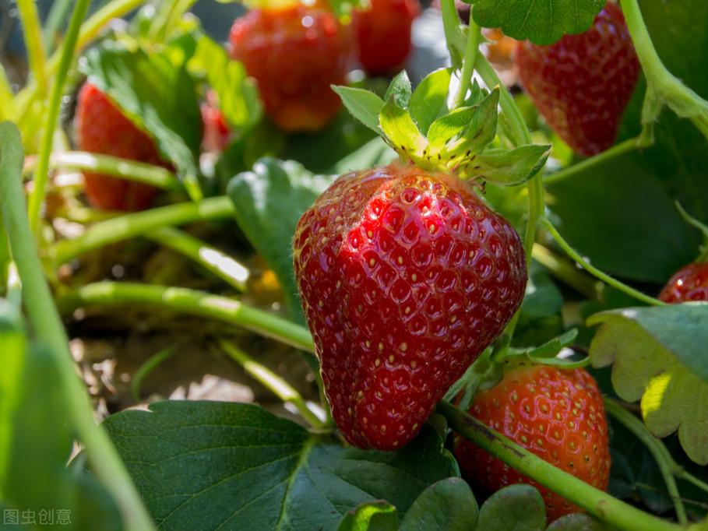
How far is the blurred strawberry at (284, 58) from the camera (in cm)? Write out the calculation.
Endpoints: (291, 0), (291, 131)
True span ≈ 3.3 cm
Span in the image = 131 - 0 = 131 px
Focal length ≈ 1440 px
Depth = focal length × true span / span in the image = 1440 × 3.3 / 131 = 36.3 cm
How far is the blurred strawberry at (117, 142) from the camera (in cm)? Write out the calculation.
Endpoints: (96, 87), (96, 208)
True span ≈ 2.9 cm
Span in the image = 208 - 87 = 121 px
Depth = focal length × true span / span in the image = 1440 × 2.9 / 121 = 34.5 cm
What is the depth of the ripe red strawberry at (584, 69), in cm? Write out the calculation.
Endpoints: (563, 35), (612, 145)
True span ≈ 2.4 cm
Span in the image = √((612 - 563)² + (145 - 35)²) = 120 px
Depth = focal length × true span / span in the image = 1440 × 2.4 / 120 = 28.8 cm
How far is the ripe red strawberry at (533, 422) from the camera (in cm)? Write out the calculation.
Endpoints: (548, 365), (549, 523)
True span ≈ 2.6 cm
Span in the image = √((549 - 548)² + (523 - 365)²) = 158 px
Depth = focal length × true span / span in the image = 1440 × 2.6 / 158 = 23.7 cm
